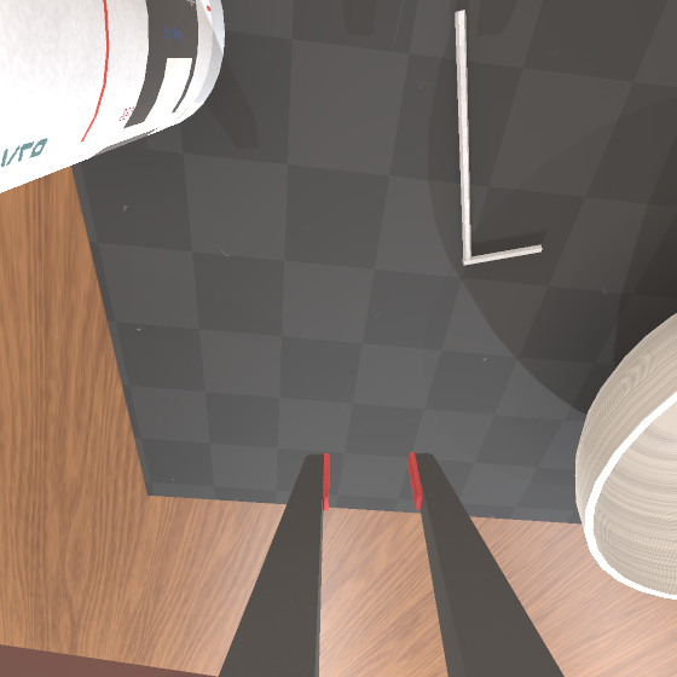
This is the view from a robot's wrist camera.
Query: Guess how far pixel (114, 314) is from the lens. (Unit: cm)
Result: roughly 18.3 cm
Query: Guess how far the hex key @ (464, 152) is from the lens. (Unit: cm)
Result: roughly 14.4 cm
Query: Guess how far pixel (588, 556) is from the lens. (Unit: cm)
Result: roughly 28.7 cm
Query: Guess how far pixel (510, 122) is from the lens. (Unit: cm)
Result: roughly 14.2 cm
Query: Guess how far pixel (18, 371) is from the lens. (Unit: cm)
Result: roughly 20.1 cm
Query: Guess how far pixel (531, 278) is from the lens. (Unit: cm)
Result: roughly 17.3 cm
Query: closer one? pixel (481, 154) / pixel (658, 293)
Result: pixel (481, 154)
